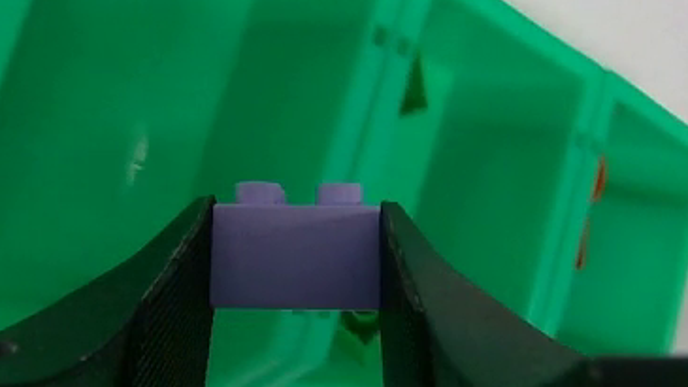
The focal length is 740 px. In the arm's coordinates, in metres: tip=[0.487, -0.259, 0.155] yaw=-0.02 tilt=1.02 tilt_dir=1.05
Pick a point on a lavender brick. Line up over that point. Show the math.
Lavender brick: at (296, 250)
Where the gripper would land: (298, 211)
Offset right in the image ~ -0.009 m
Offset up in the image ~ -0.005 m
Image right, in the arm's axes = (cos(yaw), sin(yaw)) = (cos(-0.02), sin(-0.02)) = (1.000, -0.020)
Image up, in the arm's axes = (-sin(yaw), cos(yaw)) = (0.020, 1.000)
Move = offset right * image right + offset up * image up = -0.009 * (1.000, -0.020) + (-0.005) * (0.020, 1.000) = (-0.009, -0.005) m
Goal = tip + move = (0.487, -0.259) + (-0.009, -0.005) = (0.478, -0.264) m
Length of the move = sqrt((-0.009)**2 + (-0.005)**2) = 0.010 m
Lined up to begin with (within 0.02 m)? 0.010 < 0.02, so yes
